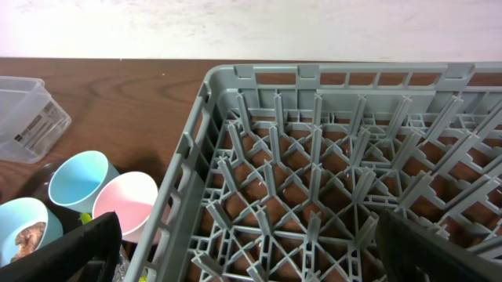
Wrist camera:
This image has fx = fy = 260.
Moving the pink cup at (126, 198) toward the grey rack at (424, 102): is that a move to the left or to the right in this view?
A: right
B: left
A
In the image, is the grey rack at (424, 102) up or down from the pink cup at (126, 198)?
A: up
B: down
A
Does a forward translation of 0.1 m carry the gripper's fingertips past the point level with the grey rack at (424, 102)?
A: No
B: Yes
A
